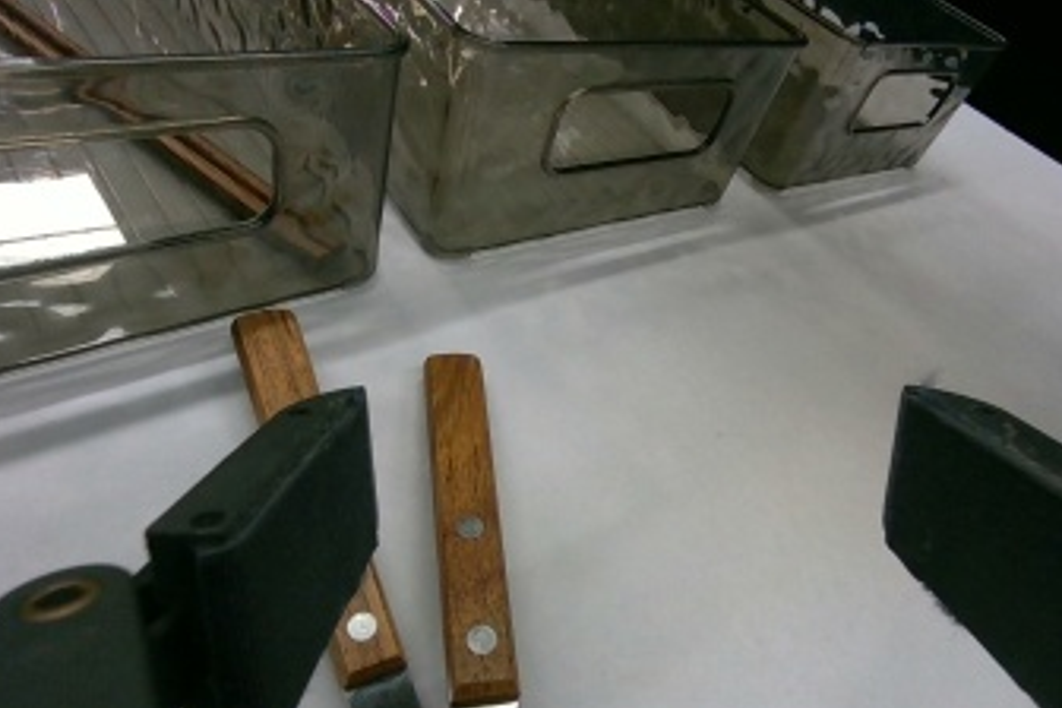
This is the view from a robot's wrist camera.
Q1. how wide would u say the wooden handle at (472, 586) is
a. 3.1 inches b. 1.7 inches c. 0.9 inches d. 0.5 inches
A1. d. 0.5 inches

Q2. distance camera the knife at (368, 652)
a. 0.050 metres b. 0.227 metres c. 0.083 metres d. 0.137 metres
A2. d. 0.137 metres

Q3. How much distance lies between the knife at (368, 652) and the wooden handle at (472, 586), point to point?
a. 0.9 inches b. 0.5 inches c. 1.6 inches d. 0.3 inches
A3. a. 0.9 inches

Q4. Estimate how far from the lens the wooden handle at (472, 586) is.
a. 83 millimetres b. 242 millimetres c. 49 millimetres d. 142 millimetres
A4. d. 142 millimetres

